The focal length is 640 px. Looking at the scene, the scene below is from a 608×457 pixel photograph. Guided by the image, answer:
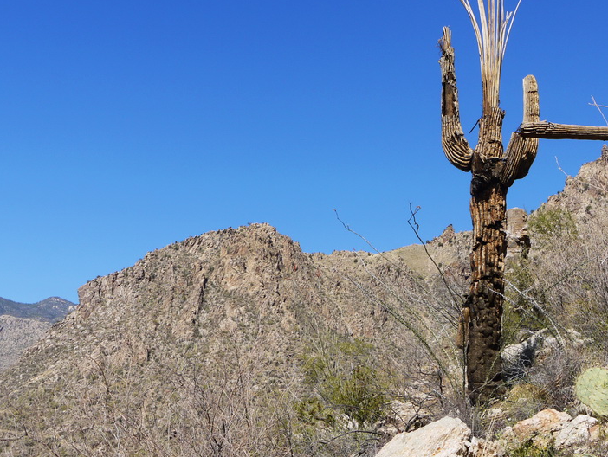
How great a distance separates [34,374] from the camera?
98.2 ft

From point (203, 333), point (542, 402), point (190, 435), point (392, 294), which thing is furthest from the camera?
point (203, 333)

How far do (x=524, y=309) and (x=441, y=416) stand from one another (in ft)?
6.33

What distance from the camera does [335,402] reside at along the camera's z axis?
24.5ft

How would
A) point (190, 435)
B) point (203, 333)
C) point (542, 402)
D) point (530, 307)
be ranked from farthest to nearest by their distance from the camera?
point (203, 333) > point (530, 307) > point (542, 402) > point (190, 435)

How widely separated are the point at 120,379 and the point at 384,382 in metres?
3.14

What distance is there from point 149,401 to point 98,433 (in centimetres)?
58

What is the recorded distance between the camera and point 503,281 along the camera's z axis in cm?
755

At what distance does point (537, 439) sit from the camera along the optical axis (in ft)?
18.3

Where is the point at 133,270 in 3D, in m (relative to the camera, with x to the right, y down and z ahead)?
(-12.08, 2.93, 46.69)

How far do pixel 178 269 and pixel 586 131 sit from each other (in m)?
37.1

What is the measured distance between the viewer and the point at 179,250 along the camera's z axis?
46679mm

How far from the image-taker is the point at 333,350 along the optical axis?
8.26 metres

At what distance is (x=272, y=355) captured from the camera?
8.31 metres

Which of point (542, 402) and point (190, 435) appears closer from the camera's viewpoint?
point (190, 435)

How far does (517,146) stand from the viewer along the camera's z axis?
7.43m

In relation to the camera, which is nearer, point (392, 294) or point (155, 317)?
point (392, 294)

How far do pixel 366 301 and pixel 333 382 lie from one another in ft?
4.59

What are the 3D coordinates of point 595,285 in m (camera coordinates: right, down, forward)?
(3.94, 0.76, 8.52)

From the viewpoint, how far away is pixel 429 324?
331 inches

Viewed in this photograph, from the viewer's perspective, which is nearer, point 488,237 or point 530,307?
point 488,237

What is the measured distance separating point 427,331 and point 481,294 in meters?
1.25

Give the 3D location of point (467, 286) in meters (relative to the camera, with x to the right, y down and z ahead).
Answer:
(2.11, 0.74, 8.25)
